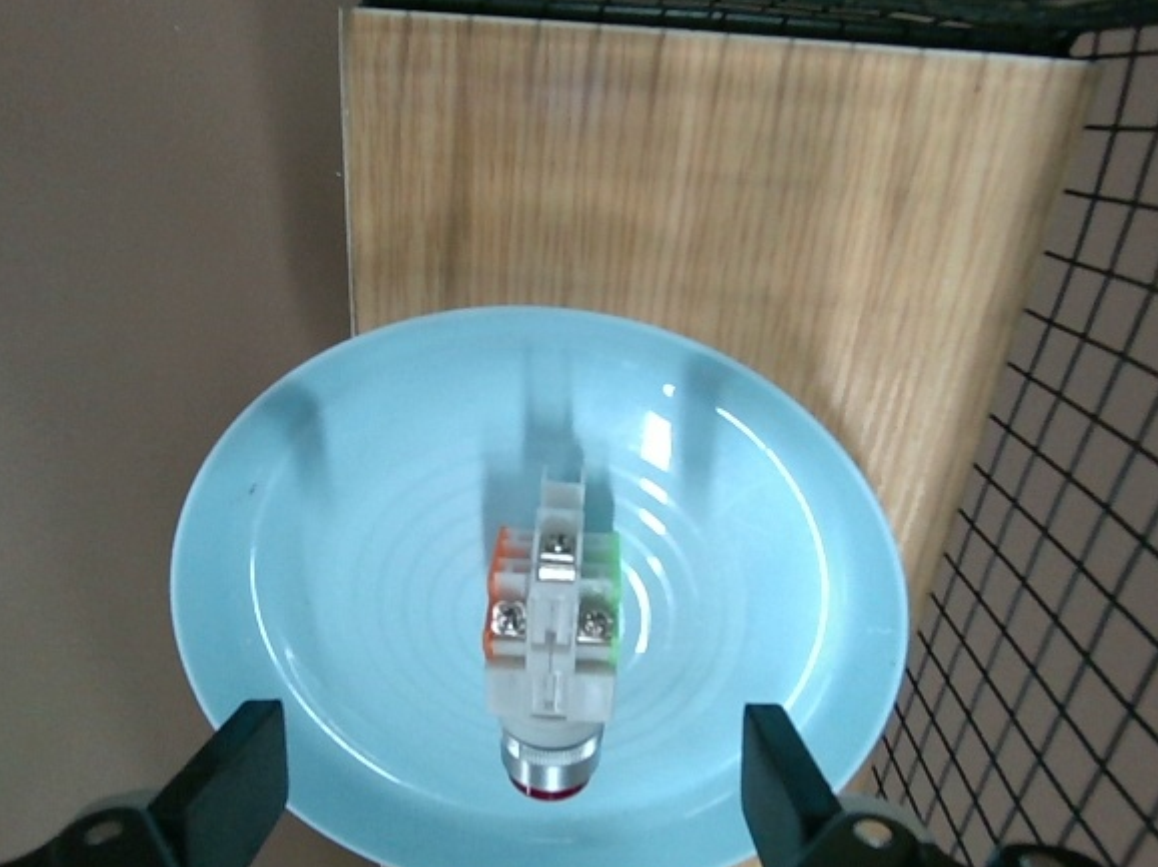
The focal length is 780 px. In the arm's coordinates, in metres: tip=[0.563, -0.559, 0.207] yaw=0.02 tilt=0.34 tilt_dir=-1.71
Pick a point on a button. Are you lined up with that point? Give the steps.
Button: at (553, 635)
Where the gripper would land: (520, 703)
Gap right in the picture ~ 0.008 m
Gap up in the picture ~ 0.019 m
Picture right, in the arm's axes = (cos(yaw), sin(yaw)) = (cos(0.02), sin(0.02)) = (1.000, 0.020)
Picture up, in the arm's axes = (-sin(yaw), cos(yaw)) = (-0.020, 1.000)
Move = gap right * picture right + gap up * picture up = 0.008 * (1.000, 0.020) + 0.019 * (-0.020, 1.000) = (0.008, 0.019) m
New position = tip + move = (0.563, -0.559) + (0.008, 0.019) = (0.571, -0.540) m
Distance to move = sqrt(0.008**2 + 0.019**2) = 0.021 m
Lined up (within 0.02 m)? 0.021 >= 0.02, so no
